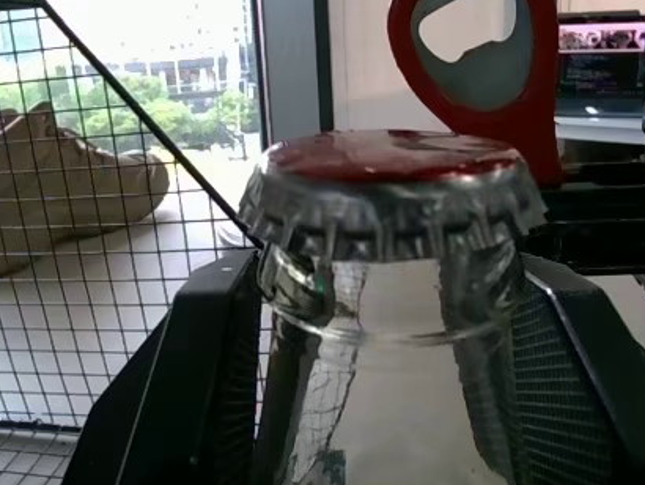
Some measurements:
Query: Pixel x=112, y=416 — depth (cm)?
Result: 6.6 cm
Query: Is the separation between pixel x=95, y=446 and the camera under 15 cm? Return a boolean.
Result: true
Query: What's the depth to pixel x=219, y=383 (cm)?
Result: 6.8 cm
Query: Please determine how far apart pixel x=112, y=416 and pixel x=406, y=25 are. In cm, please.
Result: 10.3 cm
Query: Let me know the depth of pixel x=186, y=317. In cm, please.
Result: 7.5 cm
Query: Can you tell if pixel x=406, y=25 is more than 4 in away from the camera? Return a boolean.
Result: true
